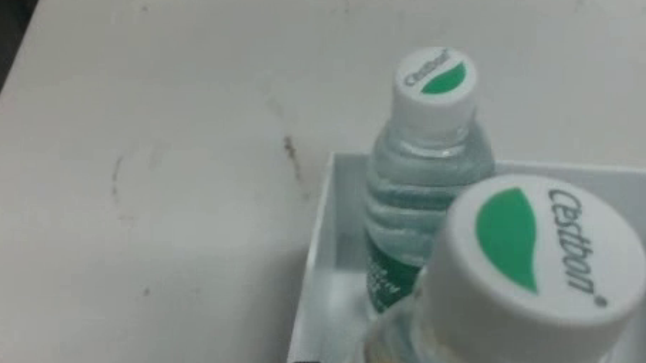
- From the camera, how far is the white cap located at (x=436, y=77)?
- 0.320 m
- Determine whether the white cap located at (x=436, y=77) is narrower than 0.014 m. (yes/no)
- no
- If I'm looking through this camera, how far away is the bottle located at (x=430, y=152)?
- 0.338 m
